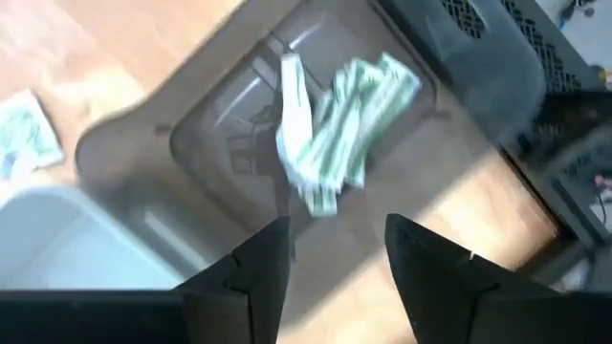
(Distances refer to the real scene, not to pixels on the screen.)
The direct distance between the spot at (97, 154) and the spot at (598, 48) works out to 33 centimetres.
Measured from the camera, the spot at (318, 230) is 24 centimetres away.
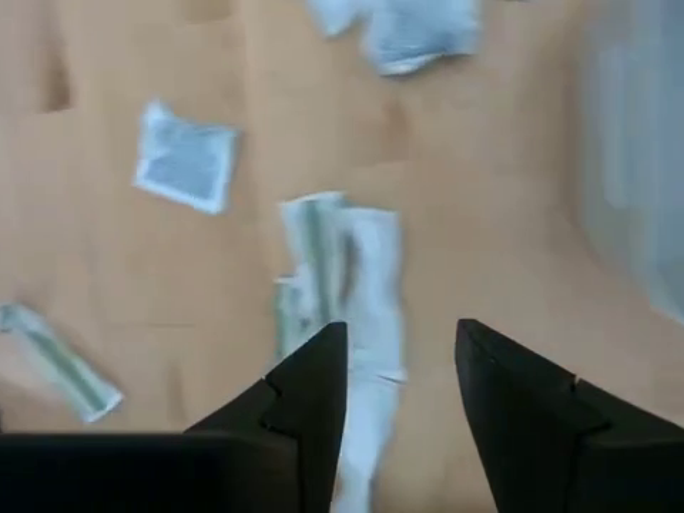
The direct distance between the spot at (607, 166) and the spot at (563, 314) works out to 7 centimetres.
Measured from the camera, the spot at (641, 348) is 21 centimetres away.
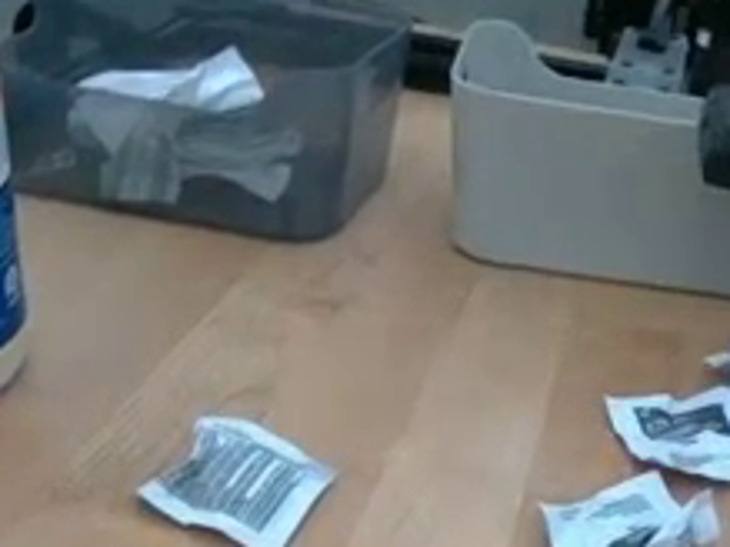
The direct distance between the spot at (158, 211) and the spot at (138, 415) works out to 17 centimetres.
Measured from the camera, the spot at (461, 308) is 46 centimetres away.
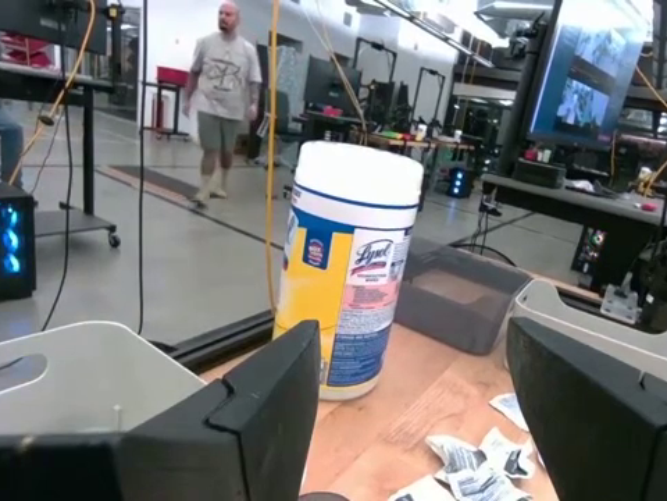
The direct distance between the spot at (552, 295) and the spot at (398, 416) works out to 29 centimetres.
Measured from the camera, the spot at (35, 366) is 33 centimetres away.
